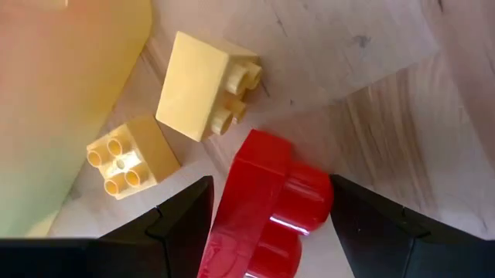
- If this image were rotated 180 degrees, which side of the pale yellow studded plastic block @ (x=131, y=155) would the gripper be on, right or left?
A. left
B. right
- A
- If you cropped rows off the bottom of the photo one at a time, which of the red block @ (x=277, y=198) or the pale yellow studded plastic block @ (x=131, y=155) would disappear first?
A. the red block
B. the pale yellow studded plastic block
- A
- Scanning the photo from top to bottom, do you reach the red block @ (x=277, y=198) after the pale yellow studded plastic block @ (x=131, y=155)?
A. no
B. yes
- B
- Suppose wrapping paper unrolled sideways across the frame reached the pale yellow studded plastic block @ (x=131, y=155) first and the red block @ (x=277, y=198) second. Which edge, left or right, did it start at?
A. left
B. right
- A
